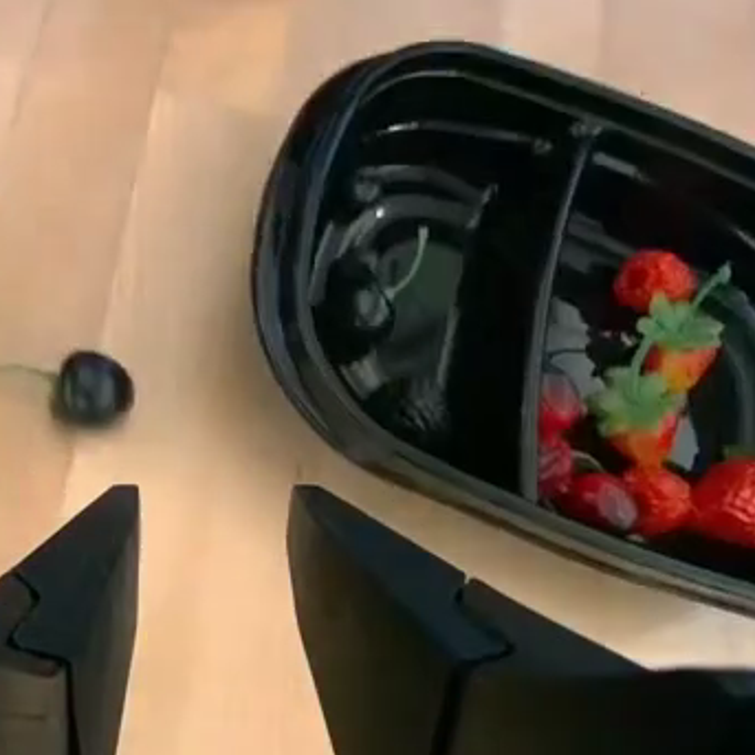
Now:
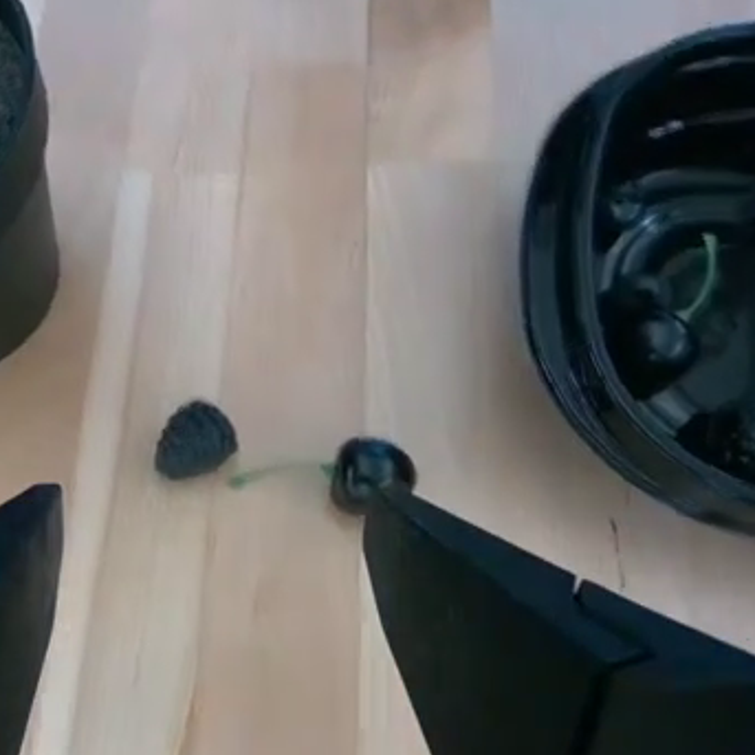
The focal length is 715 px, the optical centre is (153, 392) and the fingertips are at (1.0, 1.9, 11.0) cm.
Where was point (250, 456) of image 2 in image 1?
out of view
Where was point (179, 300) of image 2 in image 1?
out of view
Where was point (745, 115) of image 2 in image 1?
[467, 131]
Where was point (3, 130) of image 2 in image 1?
out of view
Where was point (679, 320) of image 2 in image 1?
[384, 296]
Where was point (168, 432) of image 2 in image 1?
out of view
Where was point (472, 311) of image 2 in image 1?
[220, 256]
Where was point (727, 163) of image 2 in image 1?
[451, 172]
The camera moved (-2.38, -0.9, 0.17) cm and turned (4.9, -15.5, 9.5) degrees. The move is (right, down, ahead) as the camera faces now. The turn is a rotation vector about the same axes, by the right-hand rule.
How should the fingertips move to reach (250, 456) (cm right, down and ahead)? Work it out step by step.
Same point in image 1: out of view, so can't triangulate
Depth ≈ 23.4 cm
Right of the camera = (x - centre x) · depth / focal length = (250 - 153) · 23.4 / 715 = 3.2 cm
Down from the camera = (y - centre y) · depth / focal length = (456 - 392) · 23.4 / 715 = 2.1 cm
From the fingertips = (right, down, depth) - fingertips = (3.2, 2.1, 23.4) - (1.0, 1.9, 11.0) = (2.2, 0.2, 12.4) cm
If I closed now, would that point be between the fingertips? no
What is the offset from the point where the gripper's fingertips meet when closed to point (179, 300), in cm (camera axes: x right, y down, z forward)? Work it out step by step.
Same point in image 1: out of view, so can't triangulate
Depth ≈ 25.7 cm
Right of the camera = (x - centre x) · depth / focal length = (179 - 153) · 25.7 / 715 = 0.9 cm
Down from the camera = (y - centre y) · depth / focal length = (300 - 392) · 25.7 / 715 = -3.3 cm
From the fingertips = (right, down, depth) - fingertips = (0.9, -3.3, 25.7) - (1.0, 1.9, 11.0) = (-0.1, -5.2, 14.7) cm
If I closed now, would that point be between the fingertips? no
